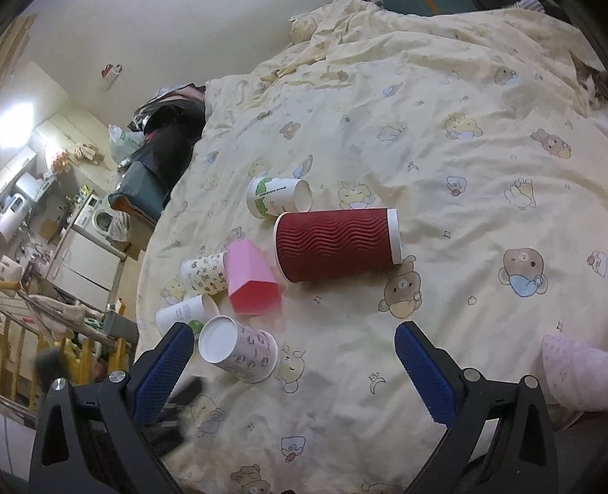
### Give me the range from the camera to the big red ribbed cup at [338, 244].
9.4 in

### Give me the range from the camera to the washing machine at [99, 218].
84.8 in

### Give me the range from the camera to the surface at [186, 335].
3.9 in

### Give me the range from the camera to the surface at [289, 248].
10.0 in

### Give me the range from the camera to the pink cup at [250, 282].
10.8 in

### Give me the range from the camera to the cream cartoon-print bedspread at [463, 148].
10.4 in

